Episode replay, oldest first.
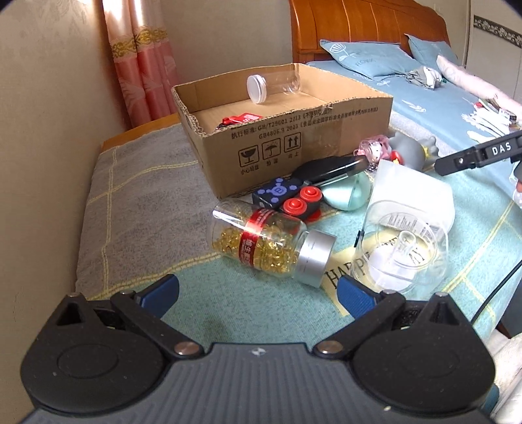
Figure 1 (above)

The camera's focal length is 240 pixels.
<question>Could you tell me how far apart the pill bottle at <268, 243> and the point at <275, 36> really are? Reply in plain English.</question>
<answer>My estimate is 149.3 cm.</answer>
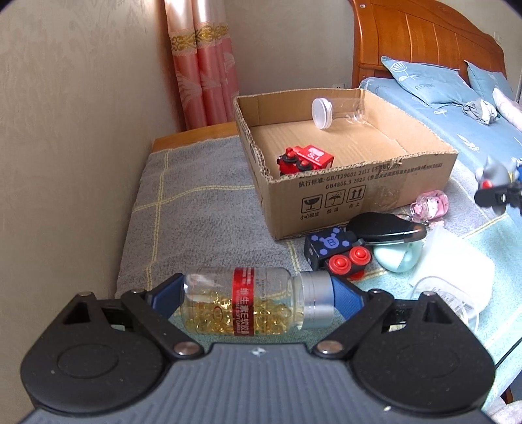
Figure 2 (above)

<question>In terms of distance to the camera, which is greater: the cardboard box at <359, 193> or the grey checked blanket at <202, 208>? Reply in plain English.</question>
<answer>Probably the grey checked blanket.</answer>
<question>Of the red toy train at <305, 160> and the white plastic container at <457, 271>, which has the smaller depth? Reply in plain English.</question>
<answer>The white plastic container is closer.</answer>
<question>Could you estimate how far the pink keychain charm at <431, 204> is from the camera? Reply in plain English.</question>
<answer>Depth: 23.3 cm.</answer>
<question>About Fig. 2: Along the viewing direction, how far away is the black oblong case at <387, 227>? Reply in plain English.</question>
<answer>20.2 cm.</answer>
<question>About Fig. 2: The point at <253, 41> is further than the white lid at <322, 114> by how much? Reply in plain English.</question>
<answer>Approximately 69.6 cm.</answer>
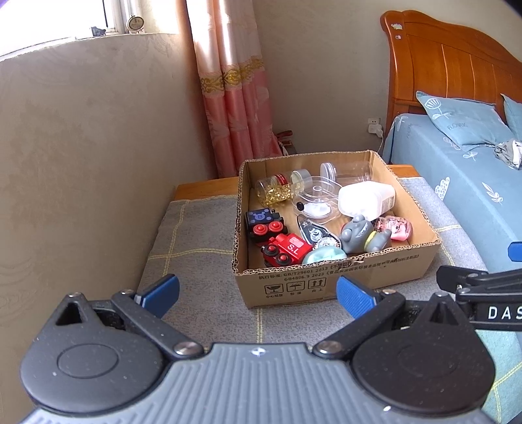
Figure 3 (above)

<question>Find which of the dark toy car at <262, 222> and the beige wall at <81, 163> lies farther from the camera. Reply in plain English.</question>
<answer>The dark toy car is further.</answer>
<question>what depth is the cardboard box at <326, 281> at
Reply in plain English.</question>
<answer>It's about 25.6 cm away.</answer>
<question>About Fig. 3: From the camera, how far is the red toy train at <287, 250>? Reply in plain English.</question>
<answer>It's roughly 30.0 cm from the lens.</answer>
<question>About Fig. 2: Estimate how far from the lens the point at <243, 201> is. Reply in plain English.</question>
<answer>Somewhere near 28.7 cm.</answer>
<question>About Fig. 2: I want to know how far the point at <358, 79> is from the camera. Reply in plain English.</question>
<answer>It's roughly 112.6 cm from the lens.</answer>
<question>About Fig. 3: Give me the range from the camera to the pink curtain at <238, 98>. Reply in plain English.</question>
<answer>The pink curtain at <238, 98> sits about 65.1 cm away.</answer>
